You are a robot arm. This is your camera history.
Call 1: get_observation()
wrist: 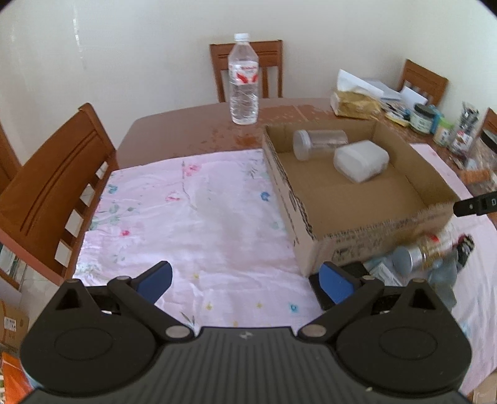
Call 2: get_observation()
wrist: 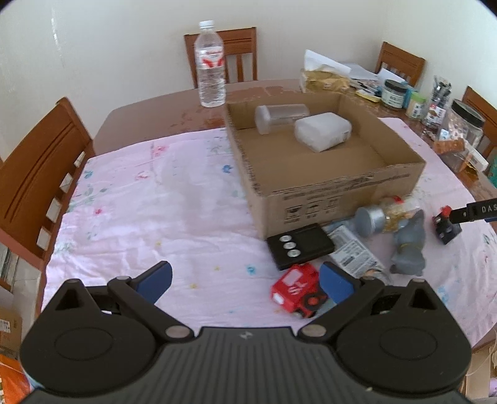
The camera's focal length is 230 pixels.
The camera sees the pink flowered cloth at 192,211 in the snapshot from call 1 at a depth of 33 centimetres.
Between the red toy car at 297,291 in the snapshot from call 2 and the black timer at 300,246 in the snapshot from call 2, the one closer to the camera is the red toy car.
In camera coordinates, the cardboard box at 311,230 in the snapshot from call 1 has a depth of 21 centimetres.
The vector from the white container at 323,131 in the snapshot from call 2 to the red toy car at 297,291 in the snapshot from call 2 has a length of 25 centimetres.
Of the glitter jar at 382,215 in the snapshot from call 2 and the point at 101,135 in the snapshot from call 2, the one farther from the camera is the point at 101,135 in the snapshot from call 2.
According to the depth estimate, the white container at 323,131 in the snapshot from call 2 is 34 centimetres from the camera.
